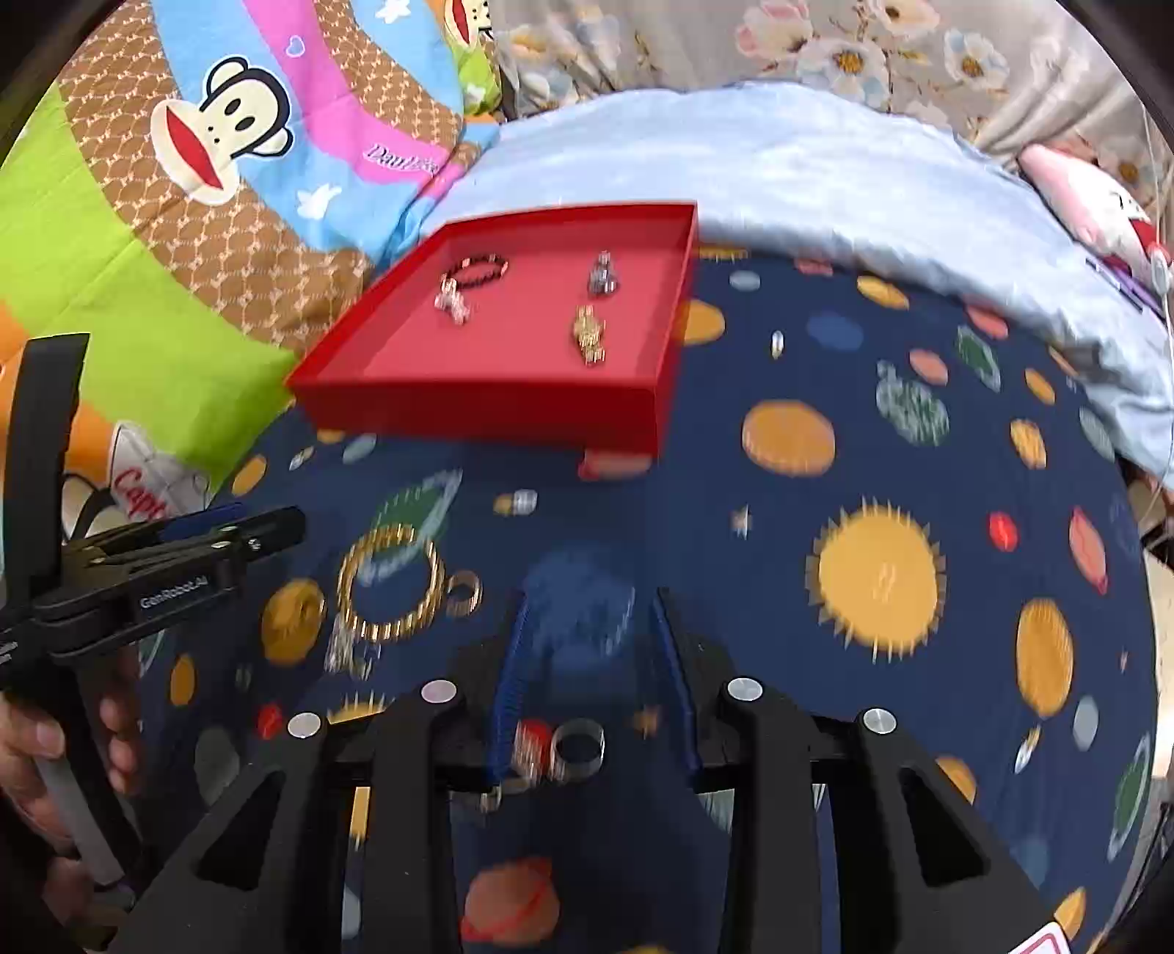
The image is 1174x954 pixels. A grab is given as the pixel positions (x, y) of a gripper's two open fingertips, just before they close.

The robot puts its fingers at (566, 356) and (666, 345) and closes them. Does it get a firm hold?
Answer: No

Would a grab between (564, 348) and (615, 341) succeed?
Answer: Yes

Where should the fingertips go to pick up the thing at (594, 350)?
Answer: [[545, 341], [635, 335]]

